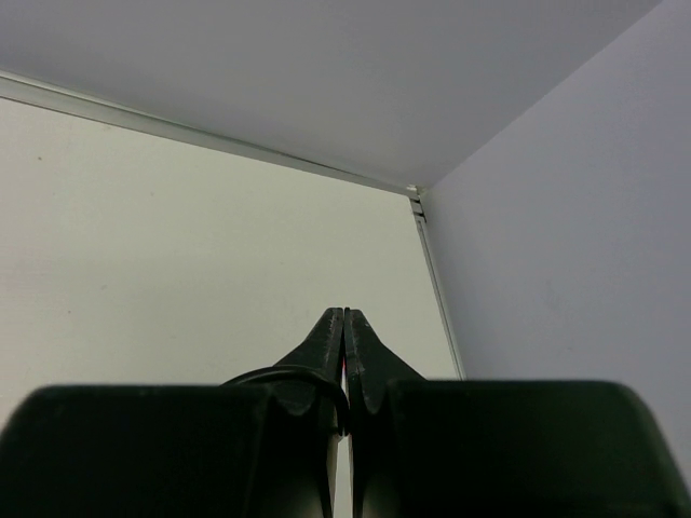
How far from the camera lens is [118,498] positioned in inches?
1.13

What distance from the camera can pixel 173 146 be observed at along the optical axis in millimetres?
554

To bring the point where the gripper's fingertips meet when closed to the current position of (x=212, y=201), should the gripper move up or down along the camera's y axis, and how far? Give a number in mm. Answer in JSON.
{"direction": "up", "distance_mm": 93}

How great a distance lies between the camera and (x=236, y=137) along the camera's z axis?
0.629 metres

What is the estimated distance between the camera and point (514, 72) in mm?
594

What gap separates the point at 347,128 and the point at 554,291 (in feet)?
1.281

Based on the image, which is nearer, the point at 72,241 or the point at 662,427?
the point at 72,241

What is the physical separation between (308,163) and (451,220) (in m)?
0.287

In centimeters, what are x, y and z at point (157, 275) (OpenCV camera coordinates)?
(-20.4, 2.0, 46.8)

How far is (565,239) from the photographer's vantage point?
60.7 cm

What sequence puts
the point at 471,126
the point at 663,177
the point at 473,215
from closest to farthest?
the point at 663,177
the point at 471,126
the point at 473,215

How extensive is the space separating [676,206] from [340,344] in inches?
22.29

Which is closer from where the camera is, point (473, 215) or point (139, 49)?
point (139, 49)

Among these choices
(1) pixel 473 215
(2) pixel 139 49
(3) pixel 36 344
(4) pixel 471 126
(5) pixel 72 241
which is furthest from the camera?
(1) pixel 473 215

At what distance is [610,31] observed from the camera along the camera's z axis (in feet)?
1.809

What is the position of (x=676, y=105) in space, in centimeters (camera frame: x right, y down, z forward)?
(40.5, -18.4, 50.9)

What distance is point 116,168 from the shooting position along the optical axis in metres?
0.497

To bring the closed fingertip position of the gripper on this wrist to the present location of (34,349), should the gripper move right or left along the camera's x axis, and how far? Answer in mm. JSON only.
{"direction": "left", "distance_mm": 276}

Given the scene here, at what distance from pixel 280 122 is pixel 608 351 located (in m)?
0.543

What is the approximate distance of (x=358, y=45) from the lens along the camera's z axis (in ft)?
1.696

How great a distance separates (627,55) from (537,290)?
0.339 meters

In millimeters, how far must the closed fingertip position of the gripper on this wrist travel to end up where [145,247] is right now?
394

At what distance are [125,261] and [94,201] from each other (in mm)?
79

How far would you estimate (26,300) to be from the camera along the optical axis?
0.391 meters

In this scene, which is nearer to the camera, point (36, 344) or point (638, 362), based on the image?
point (36, 344)

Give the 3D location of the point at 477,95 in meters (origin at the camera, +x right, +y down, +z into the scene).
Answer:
(0.200, -0.238, 0.623)

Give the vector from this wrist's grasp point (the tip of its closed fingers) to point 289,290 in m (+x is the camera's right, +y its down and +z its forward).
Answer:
(-0.067, 0.023, 0.406)
